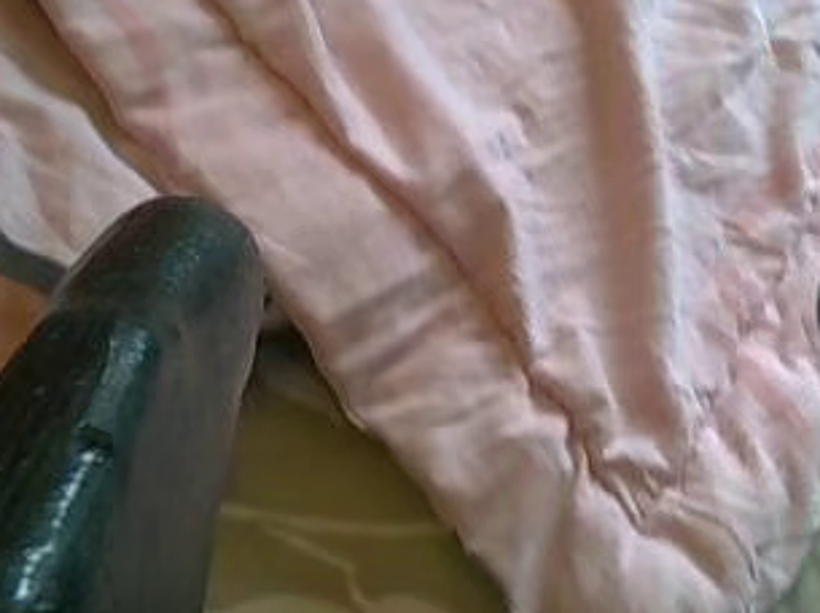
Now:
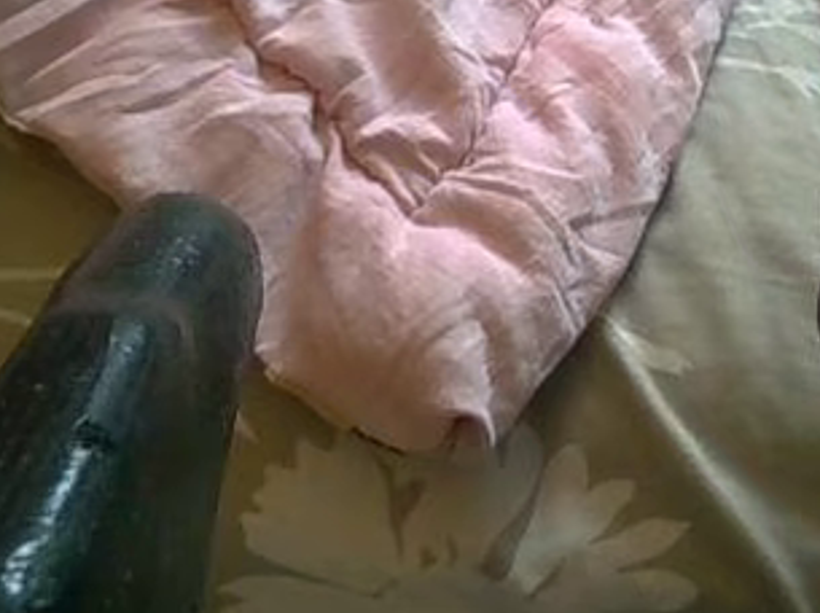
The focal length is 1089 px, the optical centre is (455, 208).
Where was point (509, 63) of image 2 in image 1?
[713, 393]
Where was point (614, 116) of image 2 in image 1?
[794, 455]
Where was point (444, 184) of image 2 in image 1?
[663, 505]
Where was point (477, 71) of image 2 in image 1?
[691, 406]
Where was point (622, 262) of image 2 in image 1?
[791, 578]
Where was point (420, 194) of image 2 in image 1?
[644, 510]
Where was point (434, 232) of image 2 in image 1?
[654, 545]
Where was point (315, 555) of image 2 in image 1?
out of view
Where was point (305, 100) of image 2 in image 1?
[563, 422]
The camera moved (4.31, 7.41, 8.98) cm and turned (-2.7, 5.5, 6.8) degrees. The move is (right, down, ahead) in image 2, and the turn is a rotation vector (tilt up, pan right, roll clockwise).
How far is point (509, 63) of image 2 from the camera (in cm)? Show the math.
Same point in image 1: (713, 393)
Lens distortion: small
Corrected for the turn = (713, 393) rotated by (2.7, -5.5, -6.8) degrees = (620, 313)
Disparity in y = 313 - 63 = 250 px
Pixels from centre = 313 - 208 = 105 px
Depth = (focal length * move down - pixels from centre * move ahead) / disparity = (1089 * 7.41 - 105 * 8.98) / 250 = (8069.49 - 942.9) / 250 = 7126.59 / 250 = 28.5 cm
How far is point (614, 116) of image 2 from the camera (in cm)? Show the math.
Same point in image 1: (794, 455)
Lens distortion: small
Corrected for the turn = (794, 455) rotated by (2.7, -5.5, -6.8) degrees = (703, 362)
Disparity in y = 362 - 116 = 246 px
Pixels from centre = 362 - 208 = 154 px
Depth = (focal length * move down - pixels from centre * move ahead) / disparity = (1089 * 7.41 - 154 * 8.98) / 246 = (8069.49 - 1382.92) / 246 = 6686.57 / 246 = 27.2 cm
